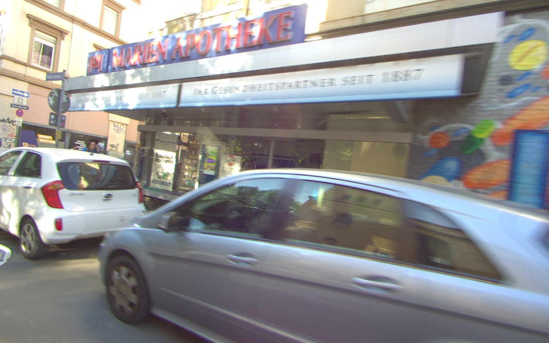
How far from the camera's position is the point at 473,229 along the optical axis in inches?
59.8

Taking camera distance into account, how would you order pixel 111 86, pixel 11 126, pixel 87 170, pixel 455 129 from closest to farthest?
pixel 455 129 → pixel 87 170 → pixel 111 86 → pixel 11 126

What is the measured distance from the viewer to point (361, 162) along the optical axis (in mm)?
5805

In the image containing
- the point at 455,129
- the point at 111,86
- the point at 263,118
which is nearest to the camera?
the point at 455,129

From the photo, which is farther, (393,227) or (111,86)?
(111,86)

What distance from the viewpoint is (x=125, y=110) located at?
6.31 meters

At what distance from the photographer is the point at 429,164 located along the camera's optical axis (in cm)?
457

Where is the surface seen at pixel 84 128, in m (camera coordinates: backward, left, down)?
(-19.63, 13.28, -3.40)

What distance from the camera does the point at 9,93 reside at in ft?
52.9

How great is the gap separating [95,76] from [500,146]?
8.56 m

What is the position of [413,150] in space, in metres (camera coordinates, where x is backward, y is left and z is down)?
(-4.69, -2.29, -0.46)

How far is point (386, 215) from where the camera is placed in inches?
73.3

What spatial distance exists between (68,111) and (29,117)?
13265mm

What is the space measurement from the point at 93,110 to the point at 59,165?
379 centimetres

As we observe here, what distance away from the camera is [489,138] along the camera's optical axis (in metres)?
4.17

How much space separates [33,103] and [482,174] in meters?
22.4

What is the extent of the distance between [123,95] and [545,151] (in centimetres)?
774

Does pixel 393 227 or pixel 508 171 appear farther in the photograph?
pixel 508 171

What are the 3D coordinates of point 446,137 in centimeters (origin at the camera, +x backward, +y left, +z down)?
(-447, -271, -64)

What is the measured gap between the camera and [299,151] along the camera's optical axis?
11.4m

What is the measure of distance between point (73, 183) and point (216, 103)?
243 cm

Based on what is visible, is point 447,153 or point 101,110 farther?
point 101,110

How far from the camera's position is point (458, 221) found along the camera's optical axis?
5.15 feet
